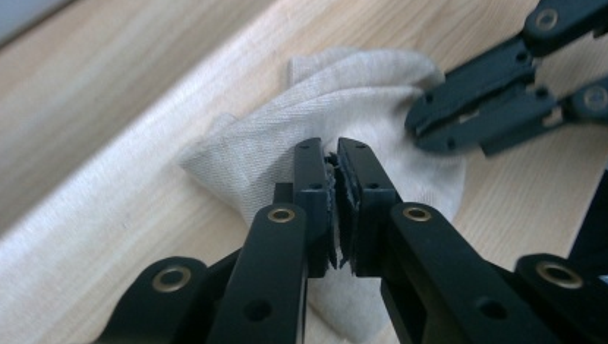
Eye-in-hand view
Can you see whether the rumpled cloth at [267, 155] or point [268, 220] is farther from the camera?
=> the rumpled cloth at [267, 155]
